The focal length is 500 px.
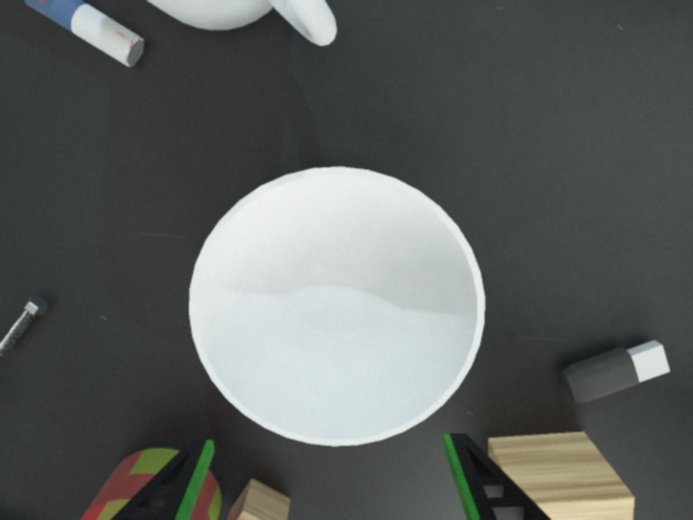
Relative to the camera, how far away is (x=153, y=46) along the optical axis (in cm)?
23.6

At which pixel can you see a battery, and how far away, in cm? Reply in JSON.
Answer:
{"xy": [93, 27], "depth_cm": 22.1}

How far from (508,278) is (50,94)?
24.6 cm

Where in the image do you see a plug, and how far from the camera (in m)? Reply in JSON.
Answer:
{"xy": [614, 371], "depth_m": 0.262}

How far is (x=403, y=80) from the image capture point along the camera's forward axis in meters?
0.239

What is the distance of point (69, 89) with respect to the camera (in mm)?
241

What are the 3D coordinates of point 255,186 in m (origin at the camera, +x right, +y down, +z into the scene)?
(-0.046, -0.037, 0.252)

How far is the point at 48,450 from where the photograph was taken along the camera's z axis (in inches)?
11.48

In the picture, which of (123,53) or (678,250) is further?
(678,250)

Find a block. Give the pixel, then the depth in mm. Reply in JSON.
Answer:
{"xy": [564, 476], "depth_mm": 252}

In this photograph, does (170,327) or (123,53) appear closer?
(123,53)

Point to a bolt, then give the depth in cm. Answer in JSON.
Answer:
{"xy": [23, 322], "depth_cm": 26.4}

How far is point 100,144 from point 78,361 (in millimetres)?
120

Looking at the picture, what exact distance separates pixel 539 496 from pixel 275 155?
209mm

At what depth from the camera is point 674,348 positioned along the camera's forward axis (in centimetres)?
27.3

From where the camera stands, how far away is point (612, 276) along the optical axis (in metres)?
0.263

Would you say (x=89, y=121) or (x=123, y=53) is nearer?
(x=123, y=53)

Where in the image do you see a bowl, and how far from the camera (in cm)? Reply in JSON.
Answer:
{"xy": [337, 306], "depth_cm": 26.4}

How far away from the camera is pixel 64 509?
0.302 metres

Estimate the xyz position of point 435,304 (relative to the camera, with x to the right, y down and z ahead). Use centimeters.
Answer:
(4.5, 2.2, 25.0)

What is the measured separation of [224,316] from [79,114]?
4.78 inches

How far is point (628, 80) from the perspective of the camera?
0.238 m
